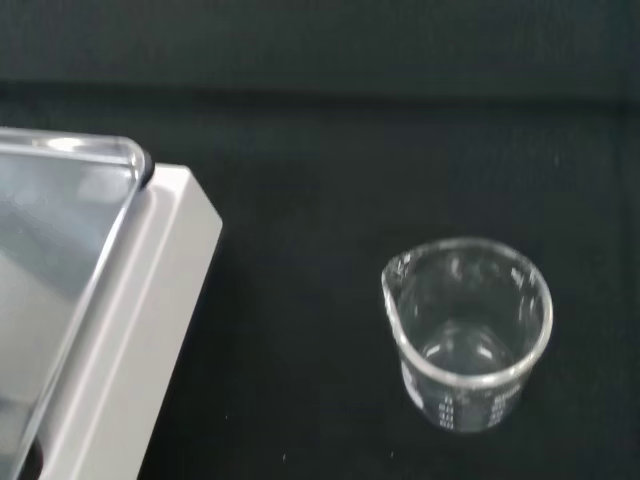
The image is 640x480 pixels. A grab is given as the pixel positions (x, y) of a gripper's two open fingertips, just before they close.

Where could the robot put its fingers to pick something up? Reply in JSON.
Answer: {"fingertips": [[355, 319], [571, 353]]}

